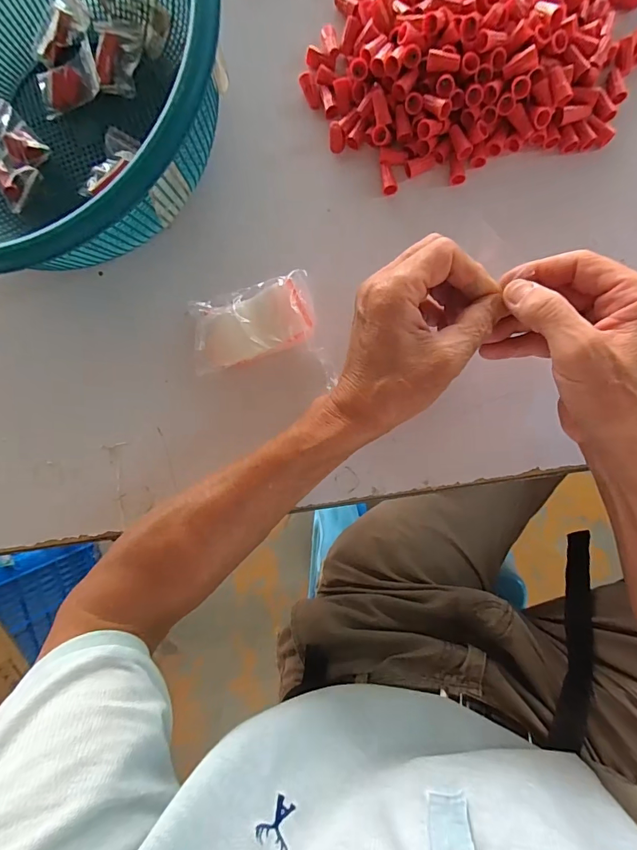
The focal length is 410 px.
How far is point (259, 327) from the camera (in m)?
0.31
